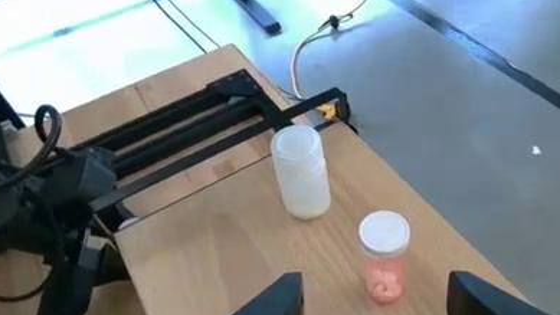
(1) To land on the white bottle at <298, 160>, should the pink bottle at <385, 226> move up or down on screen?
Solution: up
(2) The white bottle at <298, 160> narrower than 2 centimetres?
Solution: no
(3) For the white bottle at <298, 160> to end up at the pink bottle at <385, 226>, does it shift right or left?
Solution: right
